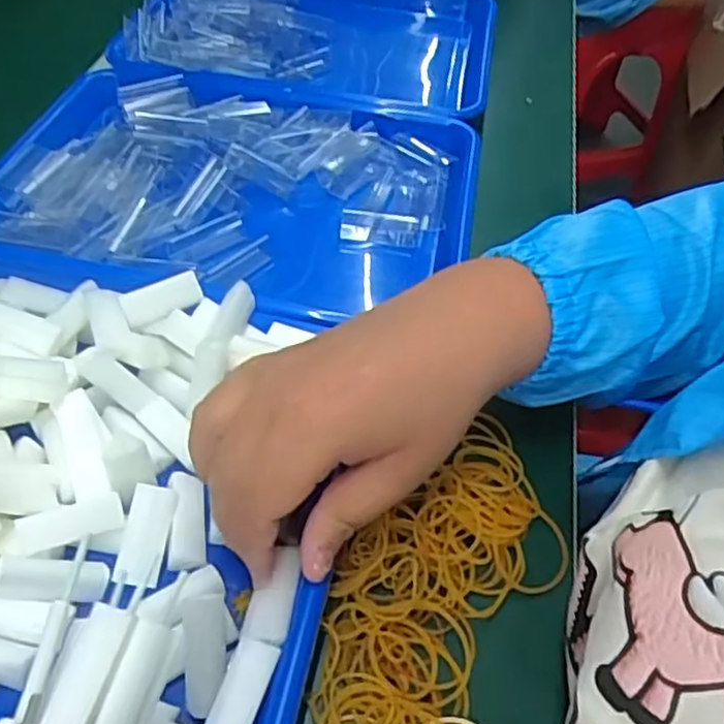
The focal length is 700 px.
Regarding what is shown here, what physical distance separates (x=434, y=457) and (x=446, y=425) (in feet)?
0.049

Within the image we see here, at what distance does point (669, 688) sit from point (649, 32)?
165.2cm

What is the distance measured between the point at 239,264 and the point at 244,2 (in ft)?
1.199

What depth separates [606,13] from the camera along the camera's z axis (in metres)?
1.496

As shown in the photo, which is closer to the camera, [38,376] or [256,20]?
[38,376]

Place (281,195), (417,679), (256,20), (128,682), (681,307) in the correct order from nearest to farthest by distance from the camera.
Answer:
1. (128,682)
2. (417,679)
3. (681,307)
4. (281,195)
5. (256,20)

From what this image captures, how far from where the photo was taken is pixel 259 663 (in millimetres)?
286

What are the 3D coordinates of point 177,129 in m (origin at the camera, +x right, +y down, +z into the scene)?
(-0.140, -0.175, 0.519)

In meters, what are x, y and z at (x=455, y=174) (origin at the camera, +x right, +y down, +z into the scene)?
(0.073, -0.147, 0.549)

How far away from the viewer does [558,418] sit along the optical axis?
0.400m

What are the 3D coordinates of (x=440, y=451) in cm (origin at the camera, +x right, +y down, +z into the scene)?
(3.3, 3.8, 30.1)

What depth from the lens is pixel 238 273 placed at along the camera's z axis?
0.478 meters

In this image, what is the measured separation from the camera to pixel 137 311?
391 millimetres

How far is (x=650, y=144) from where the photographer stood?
171.5 cm

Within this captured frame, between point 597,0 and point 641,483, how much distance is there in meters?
1.466

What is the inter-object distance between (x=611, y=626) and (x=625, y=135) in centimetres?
213.6

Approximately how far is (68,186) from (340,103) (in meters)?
0.229

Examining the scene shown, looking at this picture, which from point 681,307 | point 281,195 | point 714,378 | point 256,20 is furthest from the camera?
point 256,20

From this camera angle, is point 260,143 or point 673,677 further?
point 260,143

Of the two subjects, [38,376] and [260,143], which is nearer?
[38,376]

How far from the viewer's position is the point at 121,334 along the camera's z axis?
38.1 centimetres

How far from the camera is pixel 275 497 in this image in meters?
0.282

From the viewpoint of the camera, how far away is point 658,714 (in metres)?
0.225
